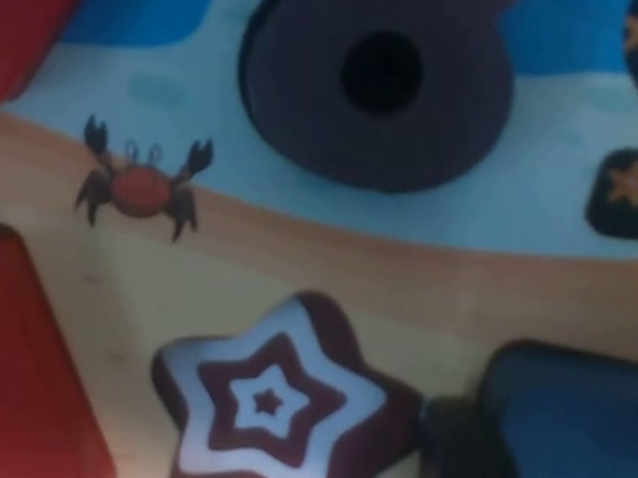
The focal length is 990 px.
Give the depth of the point at (438, 252) relative to the camera. Report lengths in mm. Roughly is fine. -> 126 millimeters
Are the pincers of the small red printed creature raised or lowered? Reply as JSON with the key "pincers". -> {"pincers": "raised"}
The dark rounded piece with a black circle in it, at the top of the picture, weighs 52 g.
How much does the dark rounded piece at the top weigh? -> 52 g
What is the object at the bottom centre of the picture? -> A dark red and white star
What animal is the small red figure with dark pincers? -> A crab
What depth would a depth sensor at the camera report for the striped star at (270, 413), in mm? Roughly is fine. -> 133 millimeters
